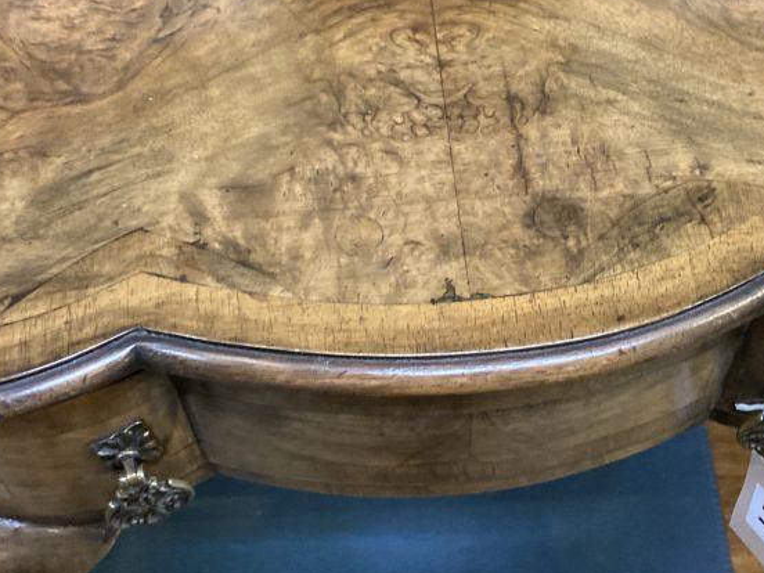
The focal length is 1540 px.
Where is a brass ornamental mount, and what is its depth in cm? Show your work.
Location: (136, 480)
Endpoints: (121, 428), (152, 522)
Apparent size = √((152 - 121)² + (522 - 428)²) = 99 px
Physical size ≈ 5.0 cm
Distance = focal length · physical size / apparent size = 1540 · 5.0 / 99 = 77.8 cm
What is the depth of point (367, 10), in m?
0.835
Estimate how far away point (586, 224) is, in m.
0.735
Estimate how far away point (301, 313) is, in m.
0.707
